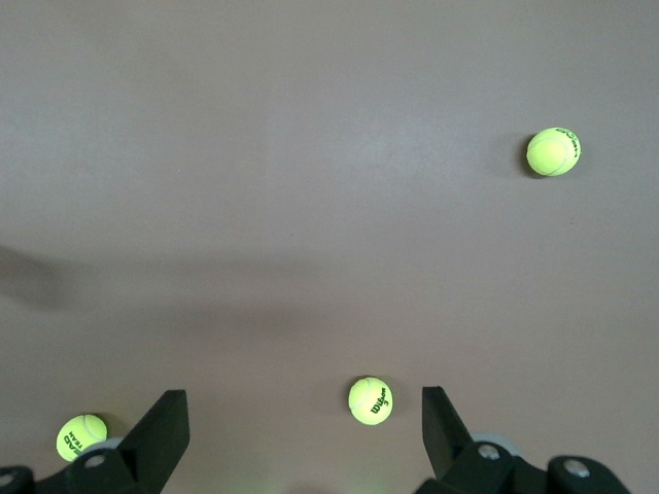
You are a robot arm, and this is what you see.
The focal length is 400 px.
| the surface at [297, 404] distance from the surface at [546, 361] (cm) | 41.4 |
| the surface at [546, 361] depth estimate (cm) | 64.4 |
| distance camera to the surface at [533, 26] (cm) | 57.0 |
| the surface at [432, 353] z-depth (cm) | 64.4 |
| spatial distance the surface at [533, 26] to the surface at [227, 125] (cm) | 46.9 |
